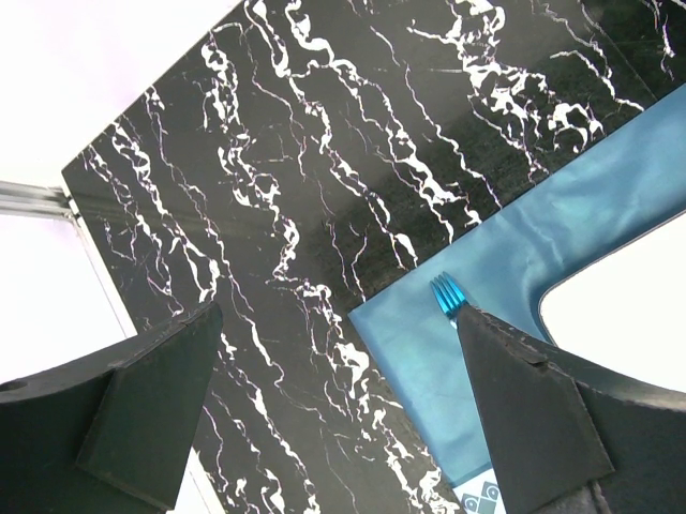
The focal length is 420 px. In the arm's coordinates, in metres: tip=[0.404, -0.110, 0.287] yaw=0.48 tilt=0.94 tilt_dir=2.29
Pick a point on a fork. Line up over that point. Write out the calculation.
Fork: pixel (451, 299)
Where the gripper would land: (428, 290)
Error right in the image: about 0.023 m
Error up in the image: about -0.008 m
Image right, in the arm's axes = (cos(yaw), sin(yaw)) = (cos(0.48), sin(0.48)) = (0.887, 0.462)
Image up, in the arm's axes = (-sin(yaw), cos(yaw)) = (-0.462, 0.887)
Move = error right * image right + error up * image up = 0.023 * (0.887, 0.462) + (-0.008) * (-0.462, 0.887) = (0.024, 0.004) m
Goal = tip + move = (0.404, -0.110) + (0.024, 0.004) = (0.428, -0.106) m
Distance to move = sqrt(0.024^2 + 0.004^2) = 0.024 m
Already lined up (within 0.02 m)? 0.024 >= 0.02, so no
